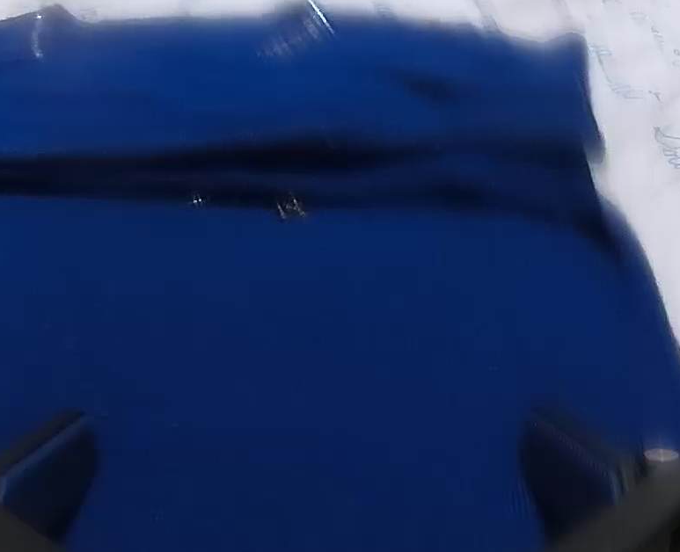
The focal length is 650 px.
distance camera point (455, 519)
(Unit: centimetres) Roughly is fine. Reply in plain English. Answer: That's 13 cm.
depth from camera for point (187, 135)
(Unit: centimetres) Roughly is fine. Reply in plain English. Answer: It's about 23 cm away.
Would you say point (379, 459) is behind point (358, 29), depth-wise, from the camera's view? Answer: no
